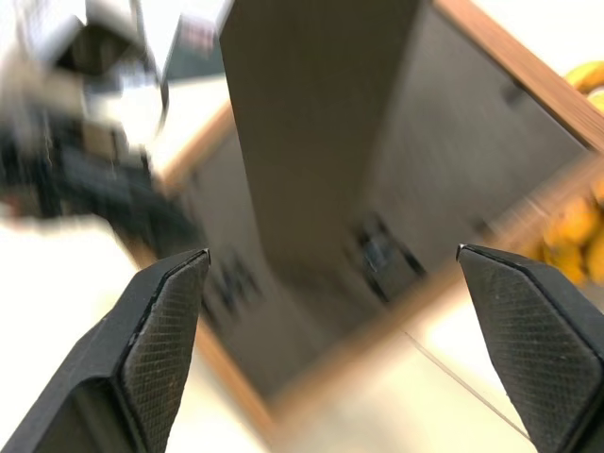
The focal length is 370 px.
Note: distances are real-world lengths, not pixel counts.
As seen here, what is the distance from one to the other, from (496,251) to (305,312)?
134mm

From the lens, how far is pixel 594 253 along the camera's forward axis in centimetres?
31.8

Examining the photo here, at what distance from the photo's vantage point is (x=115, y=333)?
0.208 feet

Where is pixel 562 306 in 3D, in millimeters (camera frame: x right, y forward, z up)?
(48, 66, -14)

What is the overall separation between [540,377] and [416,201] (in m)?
0.12

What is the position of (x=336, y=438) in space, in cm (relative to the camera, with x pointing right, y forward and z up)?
(2.4, 23.1, -13.3)

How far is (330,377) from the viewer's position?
0.668 ft

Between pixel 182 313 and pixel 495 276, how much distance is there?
0.07 meters

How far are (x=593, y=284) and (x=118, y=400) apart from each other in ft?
1.38

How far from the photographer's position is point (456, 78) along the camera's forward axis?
17.4 centimetres

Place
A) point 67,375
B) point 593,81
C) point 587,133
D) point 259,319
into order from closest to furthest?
1. point 67,375
2. point 587,133
3. point 259,319
4. point 593,81

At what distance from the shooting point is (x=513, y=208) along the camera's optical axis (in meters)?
0.16

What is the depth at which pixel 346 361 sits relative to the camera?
0.20 metres

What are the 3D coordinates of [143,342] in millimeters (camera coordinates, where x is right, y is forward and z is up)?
(-27, 63, -20)

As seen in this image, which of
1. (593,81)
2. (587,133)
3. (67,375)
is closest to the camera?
(67,375)

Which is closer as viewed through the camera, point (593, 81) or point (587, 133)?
point (587, 133)

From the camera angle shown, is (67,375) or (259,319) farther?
(259,319)

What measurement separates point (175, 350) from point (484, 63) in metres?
0.18

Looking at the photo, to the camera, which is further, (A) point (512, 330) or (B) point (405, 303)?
(B) point (405, 303)

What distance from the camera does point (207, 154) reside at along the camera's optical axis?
0.810ft

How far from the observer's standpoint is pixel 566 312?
0.07m

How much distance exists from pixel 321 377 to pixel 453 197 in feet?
0.39

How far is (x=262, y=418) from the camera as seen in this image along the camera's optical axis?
0.720 feet
